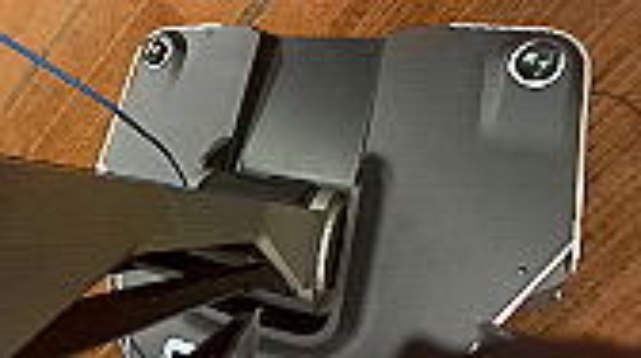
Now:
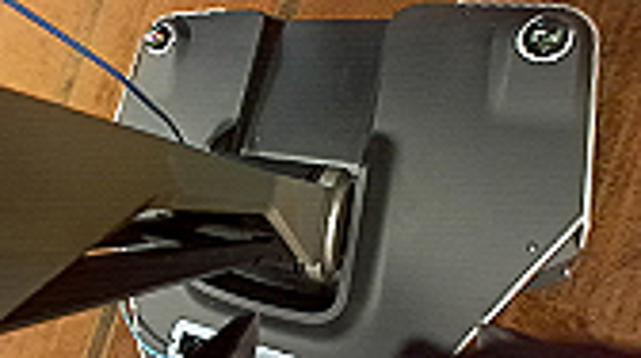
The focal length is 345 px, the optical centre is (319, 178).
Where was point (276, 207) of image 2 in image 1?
[268, 237]
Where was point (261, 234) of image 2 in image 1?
[253, 260]
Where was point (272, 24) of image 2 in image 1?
[268, 40]
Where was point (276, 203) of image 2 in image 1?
[268, 233]
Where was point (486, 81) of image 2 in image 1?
[479, 105]
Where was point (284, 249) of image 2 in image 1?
[276, 276]
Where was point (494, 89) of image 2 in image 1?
[486, 113]
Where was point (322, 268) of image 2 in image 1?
[314, 291]
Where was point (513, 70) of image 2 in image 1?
[505, 93]
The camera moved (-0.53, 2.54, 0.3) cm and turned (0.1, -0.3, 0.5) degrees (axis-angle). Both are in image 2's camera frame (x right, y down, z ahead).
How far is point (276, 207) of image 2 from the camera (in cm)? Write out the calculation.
Match in image 1: (268, 237)
Lens distortion: small
Corrected for the turn = (268, 237) rotated by (-0.1, 0.3, -0.5) degrees = (270, 238)
Shift in y = 238 - 207 = 31 px
Pixels from centre = 238 - 178 = 60 px
Depth = (focal length * move down - pixels from centre * move ahead) / shift = (345 * 2.54 - 60 * 0.3) / 31 = (876.3 - 18) / 31 = 858.3 / 31 = 27.7 cm
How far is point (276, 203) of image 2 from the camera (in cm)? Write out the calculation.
Match in image 1: (268, 233)
Lens distortion: small
Corrected for the turn = (268, 233) rotated by (-0.1, 0.3, -0.5) degrees = (270, 234)
Shift in y = 234 - 203 = 31 px
Pixels from centre = 234 - 178 = 56 px
Depth = (focal length * move down - pixels from centre * move ahead) / shift = (345 * 2.54 - 56 * 0.3) / 31 = (876.3 - 16.8) / 31 = 859.5 / 31 = 27.7 cm
